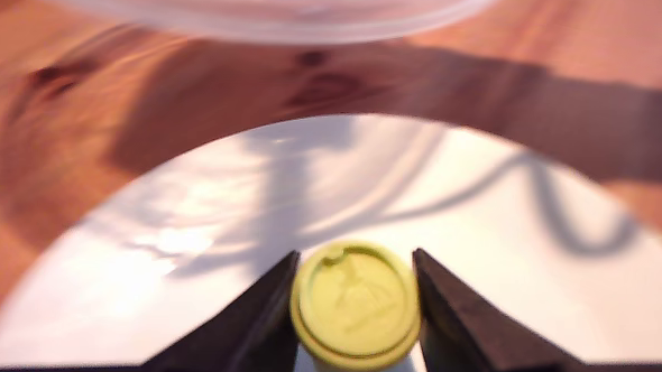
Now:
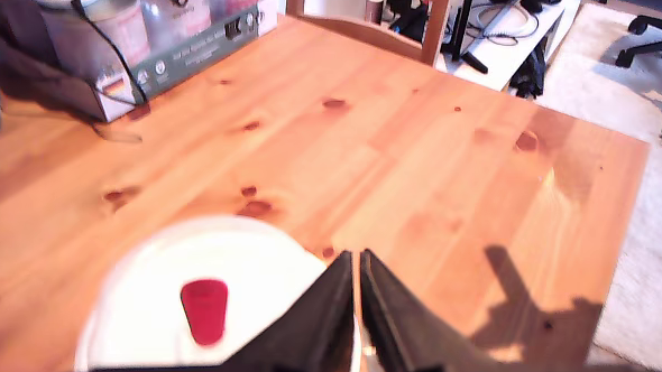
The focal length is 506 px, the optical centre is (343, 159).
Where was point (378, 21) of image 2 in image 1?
out of view
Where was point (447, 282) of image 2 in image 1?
out of view
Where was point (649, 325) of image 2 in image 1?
out of view
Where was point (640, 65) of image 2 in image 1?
out of view
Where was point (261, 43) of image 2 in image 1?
out of view
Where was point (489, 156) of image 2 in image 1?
out of view
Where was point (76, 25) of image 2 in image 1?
out of view
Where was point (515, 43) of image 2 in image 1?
out of view
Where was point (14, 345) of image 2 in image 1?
out of view
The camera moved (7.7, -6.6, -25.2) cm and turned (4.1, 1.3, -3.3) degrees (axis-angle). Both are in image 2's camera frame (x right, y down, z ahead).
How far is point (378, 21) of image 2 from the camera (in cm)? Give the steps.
Match in image 1: out of view, so can't triangulate
Depth ≈ 131.1 cm
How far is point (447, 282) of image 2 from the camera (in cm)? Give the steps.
Match in image 1: out of view, so can't triangulate
Depth ≈ 44.3 cm
